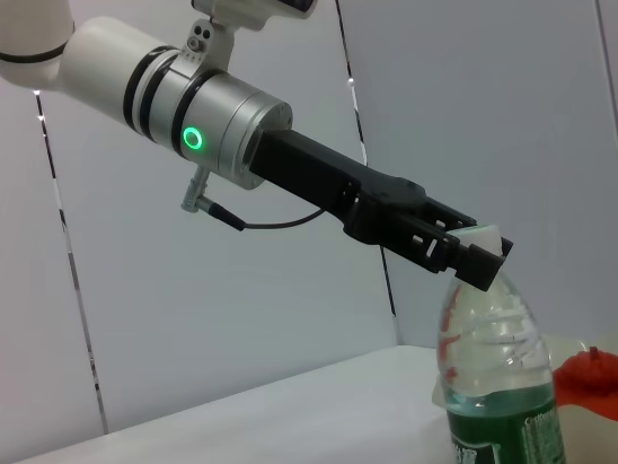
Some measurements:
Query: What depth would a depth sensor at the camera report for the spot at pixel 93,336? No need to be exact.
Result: Approximately 81cm.
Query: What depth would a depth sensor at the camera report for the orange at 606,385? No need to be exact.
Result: Approximately 46cm.
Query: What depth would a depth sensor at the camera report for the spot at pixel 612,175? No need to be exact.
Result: Approximately 62cm.
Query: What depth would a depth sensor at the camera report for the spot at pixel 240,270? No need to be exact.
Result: Approximately 88cm.
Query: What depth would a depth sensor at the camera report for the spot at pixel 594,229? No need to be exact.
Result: Approximately 64cm.
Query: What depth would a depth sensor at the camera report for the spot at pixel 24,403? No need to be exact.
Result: Approximately 77cm.
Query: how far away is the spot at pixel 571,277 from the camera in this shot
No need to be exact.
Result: Approximately 68cm.
